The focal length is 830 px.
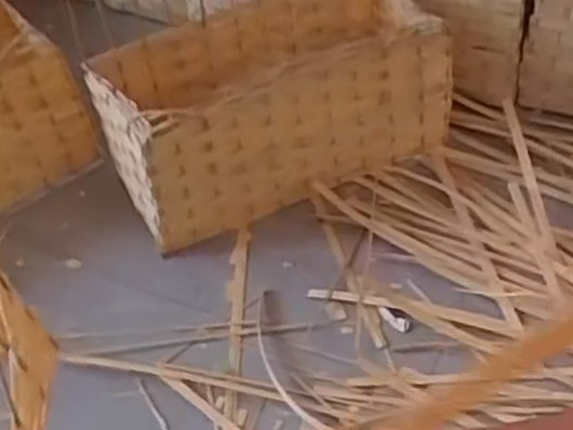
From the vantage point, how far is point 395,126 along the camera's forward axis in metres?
1.120

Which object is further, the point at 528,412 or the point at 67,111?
the point at 67,111

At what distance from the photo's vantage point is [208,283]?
3.503 ft

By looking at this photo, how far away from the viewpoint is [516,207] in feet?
3.507

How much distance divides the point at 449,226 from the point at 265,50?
0.408 metres

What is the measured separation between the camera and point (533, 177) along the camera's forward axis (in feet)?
3.622

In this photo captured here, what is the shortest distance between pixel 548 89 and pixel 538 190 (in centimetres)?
15.2

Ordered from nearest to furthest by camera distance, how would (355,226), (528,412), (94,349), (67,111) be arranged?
(528,412), (94,349), (355,226), (67,111)

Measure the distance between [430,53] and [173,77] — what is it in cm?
36.9

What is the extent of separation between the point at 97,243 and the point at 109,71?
0.244m

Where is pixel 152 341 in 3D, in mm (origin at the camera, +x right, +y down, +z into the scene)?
(-162, 154, 1006)

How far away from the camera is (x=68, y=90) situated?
3.939 feet

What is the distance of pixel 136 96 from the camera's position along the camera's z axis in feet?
3.904

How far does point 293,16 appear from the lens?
4.072 ft

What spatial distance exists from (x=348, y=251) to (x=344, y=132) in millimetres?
161

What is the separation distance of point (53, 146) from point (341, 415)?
606mm

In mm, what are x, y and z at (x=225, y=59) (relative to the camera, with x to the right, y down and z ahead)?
(-91, -232, 1246)

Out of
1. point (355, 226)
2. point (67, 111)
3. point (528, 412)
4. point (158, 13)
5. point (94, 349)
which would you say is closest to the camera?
point (528, 412)

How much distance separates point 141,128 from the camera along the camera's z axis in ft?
3.273

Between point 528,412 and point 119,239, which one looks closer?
point 528,412

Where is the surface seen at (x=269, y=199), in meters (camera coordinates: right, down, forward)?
(-0.022, -0.021, 1.101)

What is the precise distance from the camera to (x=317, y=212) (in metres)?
1.113
